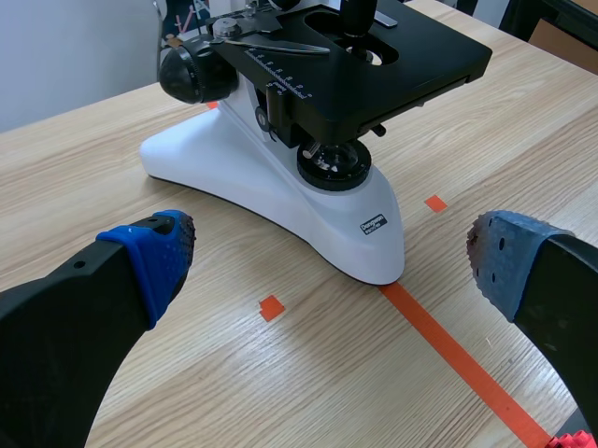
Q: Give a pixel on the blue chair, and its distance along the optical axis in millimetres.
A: no blue chair visible
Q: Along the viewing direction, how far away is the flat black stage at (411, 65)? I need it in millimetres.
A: 229
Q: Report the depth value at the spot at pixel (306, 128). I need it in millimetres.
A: 219
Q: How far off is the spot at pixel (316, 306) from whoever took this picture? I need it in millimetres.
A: 326
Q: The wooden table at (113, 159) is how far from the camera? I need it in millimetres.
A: 432
